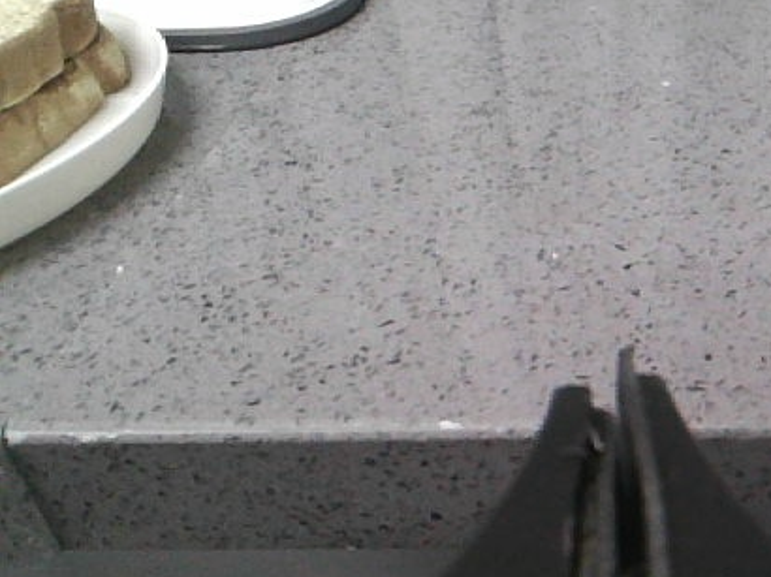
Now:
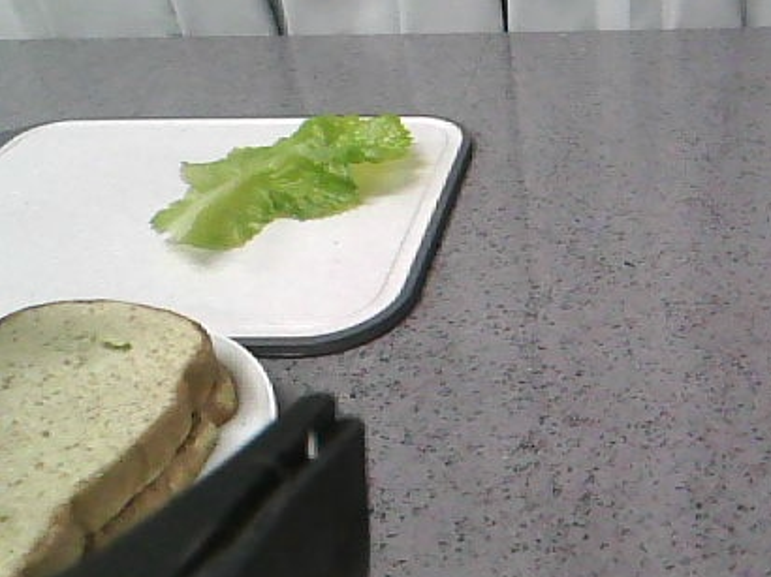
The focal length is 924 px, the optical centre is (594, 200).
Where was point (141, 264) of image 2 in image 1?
out of view
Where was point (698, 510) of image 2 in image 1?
[676, 154]
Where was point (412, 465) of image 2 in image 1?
[346, 128]
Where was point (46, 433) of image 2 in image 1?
out of view
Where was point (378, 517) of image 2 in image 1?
[303, 167]
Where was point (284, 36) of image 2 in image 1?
out of view
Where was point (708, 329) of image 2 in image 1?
[689, 24]
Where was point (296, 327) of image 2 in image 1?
[218, 23]
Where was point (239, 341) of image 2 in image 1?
[151, 32]
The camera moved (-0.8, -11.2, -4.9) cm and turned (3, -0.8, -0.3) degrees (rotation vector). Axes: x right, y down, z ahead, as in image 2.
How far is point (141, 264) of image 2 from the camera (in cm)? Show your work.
Match in image 1: out of view, so can't triangulate
Depth ≈ 48.6 cm
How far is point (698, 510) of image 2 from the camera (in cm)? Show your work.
Match in image 1: (676, 154)
Lens distortion: small
Corrected for the turn = (676, 154) rotated by (-3, 0.8, 0.3) degrees = (689, 203)
Parallax in y = 203 - 510 = -307 px
Pixels from centre = 203 - 200 = 3 px
Depth = (focal length · move down - pixels from centre · move ahead) / parallax = (924 · (-11.2) - 3 · (-4.9)) / (-307) = (-10348.8 - (-14.7)) / (-307) = -10334.1 / (-307) = 33.7 cm
